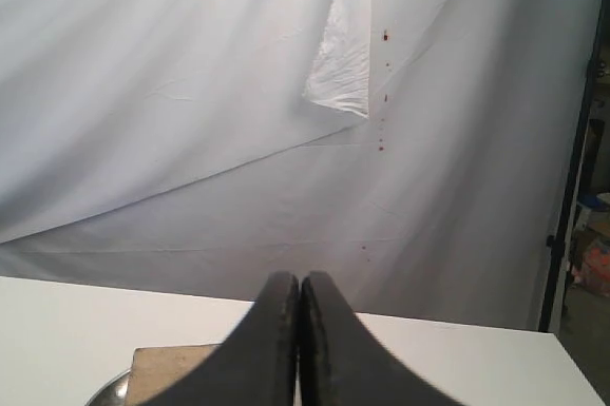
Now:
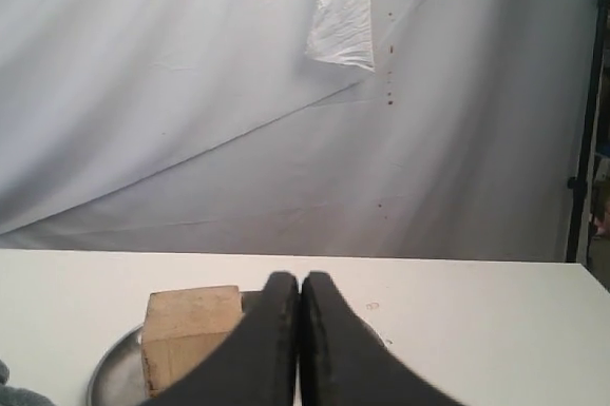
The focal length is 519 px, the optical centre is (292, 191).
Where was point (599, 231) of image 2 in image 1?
[576, 280]
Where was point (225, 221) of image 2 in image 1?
[210, 251]
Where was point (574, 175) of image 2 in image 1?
[553, 234]
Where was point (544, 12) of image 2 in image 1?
[534, 76]
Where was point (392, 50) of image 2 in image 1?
[386, 98]
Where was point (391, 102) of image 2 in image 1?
[381, 148]
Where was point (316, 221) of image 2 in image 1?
[300, 258]
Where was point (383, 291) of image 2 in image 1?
hidden
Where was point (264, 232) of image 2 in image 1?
[248, 265]
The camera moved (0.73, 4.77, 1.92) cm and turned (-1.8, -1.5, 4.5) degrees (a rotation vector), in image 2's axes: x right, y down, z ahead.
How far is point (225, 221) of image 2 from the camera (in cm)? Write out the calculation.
In image 1: (210, 251)
Lens distortion: small
Corrected for the turn = (210, 251) rotated by (1.8, 1.5, -4.5) degrees = (228, 240)
Disparity in y = 240 - 221 = 19 px
Pixels from centre = 240 - 191 = 49 px
Depth = (focal length × move down - pixels from centre × move ahead) / disparity = (519 × 4.77 - 49 × 1.92) / 19 = (2475.63 - 94.08) / 19 = 2381.55 / 19 = 125.3 cm
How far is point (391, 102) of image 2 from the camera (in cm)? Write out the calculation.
In image 1: (381, 148)
Lens distortion: small
Corrected for the turn = (381, 148) rotated by (1.8, 1.5, -4.5) degrees = (391, 124)
Disparity in y = 124 - 102 = 22 px
Pixels from centre = 124 - 191 = -67 px
Depth = (focal length × move down - pixels from centre × move ahead) / disparity = (519 × 4.77 - (-67) × 1.92) / 22 = (2475.63 - (-128.64)) / 22 = 2604.27 / 22 = 118.4 cm
